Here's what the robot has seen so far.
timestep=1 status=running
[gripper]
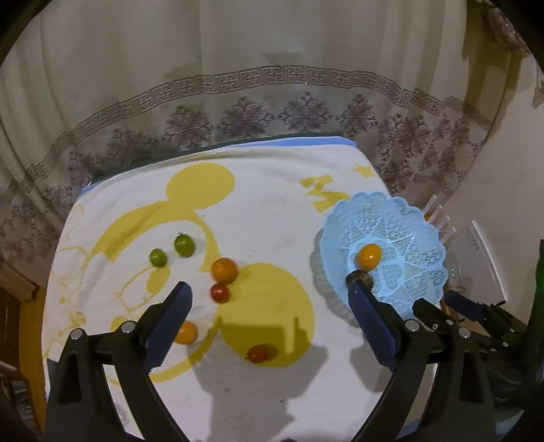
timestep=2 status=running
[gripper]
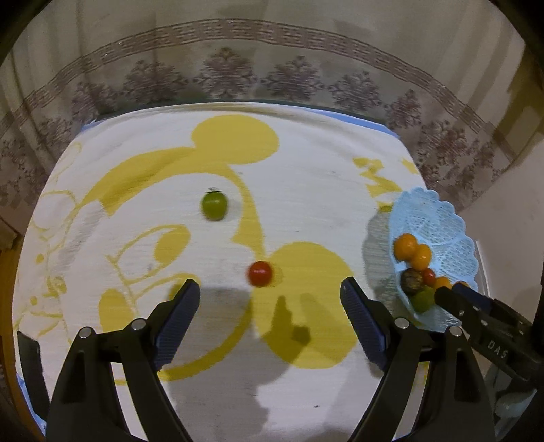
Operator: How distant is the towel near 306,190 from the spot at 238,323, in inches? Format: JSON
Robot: {"estimate_in": 7.9}
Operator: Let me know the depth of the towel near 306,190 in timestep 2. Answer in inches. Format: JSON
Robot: {"estimate_in": 11.7}
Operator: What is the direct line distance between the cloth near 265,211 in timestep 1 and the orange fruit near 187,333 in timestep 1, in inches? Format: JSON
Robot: {"estimate_in": 9.3}
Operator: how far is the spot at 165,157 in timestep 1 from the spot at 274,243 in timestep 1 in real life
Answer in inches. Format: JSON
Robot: {"estimate_in": 15.6}
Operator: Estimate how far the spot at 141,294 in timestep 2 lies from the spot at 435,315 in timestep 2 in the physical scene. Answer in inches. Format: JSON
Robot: {"estimate_in": 15.3}
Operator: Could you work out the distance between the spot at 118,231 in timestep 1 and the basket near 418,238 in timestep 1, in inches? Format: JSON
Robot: {"estimate_in": 22.2}
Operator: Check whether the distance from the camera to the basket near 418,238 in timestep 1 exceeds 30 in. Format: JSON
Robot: {"estimate": false}
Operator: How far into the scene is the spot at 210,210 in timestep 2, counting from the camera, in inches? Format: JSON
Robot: {"estimate_in": 9.7}
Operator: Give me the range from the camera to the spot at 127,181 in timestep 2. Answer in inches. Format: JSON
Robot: {"estimate_in": 10.3}
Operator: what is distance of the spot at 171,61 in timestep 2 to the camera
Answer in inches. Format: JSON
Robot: {"estimate_in": 11.7}
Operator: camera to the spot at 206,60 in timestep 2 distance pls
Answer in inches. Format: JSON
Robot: {"estimate_in": 12.6}
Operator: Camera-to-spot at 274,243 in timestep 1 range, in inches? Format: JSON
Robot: {"estimate_in": 13.1}
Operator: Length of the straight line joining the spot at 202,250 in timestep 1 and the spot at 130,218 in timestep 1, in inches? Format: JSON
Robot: {"estimate_in": 7.3}
